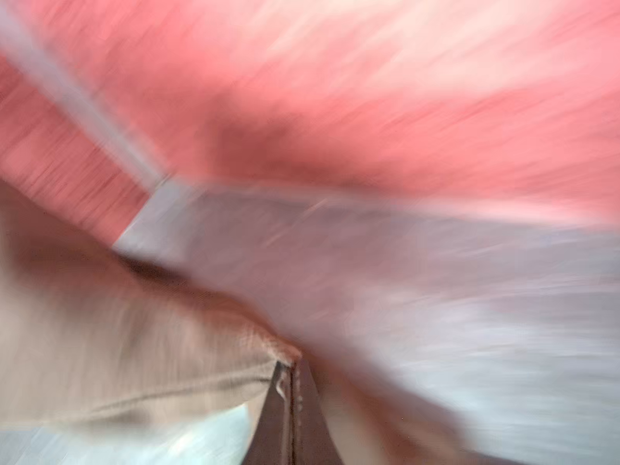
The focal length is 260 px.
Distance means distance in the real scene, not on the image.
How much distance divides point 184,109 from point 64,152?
12.74 inches

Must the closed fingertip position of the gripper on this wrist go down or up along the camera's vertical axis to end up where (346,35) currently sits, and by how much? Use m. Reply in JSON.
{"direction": "up", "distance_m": 0.218}

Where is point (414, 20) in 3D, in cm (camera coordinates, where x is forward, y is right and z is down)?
(21.6, 8.3, -16.0)

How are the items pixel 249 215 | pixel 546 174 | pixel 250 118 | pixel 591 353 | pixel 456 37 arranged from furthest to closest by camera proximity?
pixel 249 215 > pixel 250 118 > pixel 546 174 > pixel 591 353 > pixel 456 37

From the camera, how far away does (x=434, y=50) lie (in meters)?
0.229

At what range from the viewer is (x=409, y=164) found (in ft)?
1.105

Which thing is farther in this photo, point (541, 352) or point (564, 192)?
point (564, 192)

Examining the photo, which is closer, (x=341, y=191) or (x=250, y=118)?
(x=250, y=118)

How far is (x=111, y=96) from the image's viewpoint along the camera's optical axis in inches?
17.68

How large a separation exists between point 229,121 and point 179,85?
0.276 feet

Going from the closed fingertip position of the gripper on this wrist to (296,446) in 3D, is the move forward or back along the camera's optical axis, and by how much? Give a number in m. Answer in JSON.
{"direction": "back", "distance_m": 0.029}

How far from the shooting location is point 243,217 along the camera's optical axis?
1.504ft

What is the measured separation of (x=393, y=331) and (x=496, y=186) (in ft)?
0.644

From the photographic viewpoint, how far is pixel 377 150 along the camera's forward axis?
1.107ft

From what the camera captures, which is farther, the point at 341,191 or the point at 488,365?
the point at 341,191

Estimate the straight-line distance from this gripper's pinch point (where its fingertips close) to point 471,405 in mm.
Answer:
227

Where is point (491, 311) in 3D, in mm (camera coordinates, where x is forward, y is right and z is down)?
(277, 176, 72)

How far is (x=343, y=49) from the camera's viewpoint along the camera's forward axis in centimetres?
25.1

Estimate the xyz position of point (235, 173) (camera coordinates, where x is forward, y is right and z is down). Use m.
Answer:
(0.503, -0.149, -0.109)

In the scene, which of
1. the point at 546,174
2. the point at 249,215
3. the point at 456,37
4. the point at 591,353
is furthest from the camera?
the point at 249,215

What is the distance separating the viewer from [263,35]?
0.264 metres

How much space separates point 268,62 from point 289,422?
1.038 feet

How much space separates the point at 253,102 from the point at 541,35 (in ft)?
0.927

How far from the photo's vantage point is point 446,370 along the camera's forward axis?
0.856 feet

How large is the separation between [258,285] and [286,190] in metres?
0.170

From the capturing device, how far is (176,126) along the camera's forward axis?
450 mm

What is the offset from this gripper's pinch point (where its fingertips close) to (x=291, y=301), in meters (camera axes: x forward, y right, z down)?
(0.250, -0.016, 0.036)
